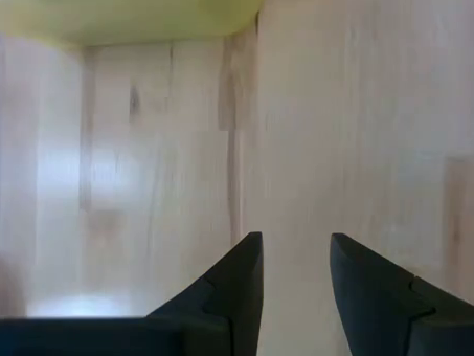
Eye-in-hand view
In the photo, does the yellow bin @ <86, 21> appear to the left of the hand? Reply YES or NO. YES
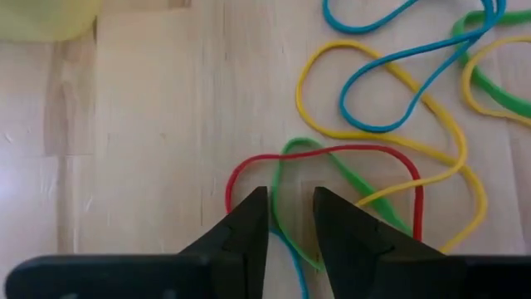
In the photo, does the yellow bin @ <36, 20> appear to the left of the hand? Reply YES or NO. YES
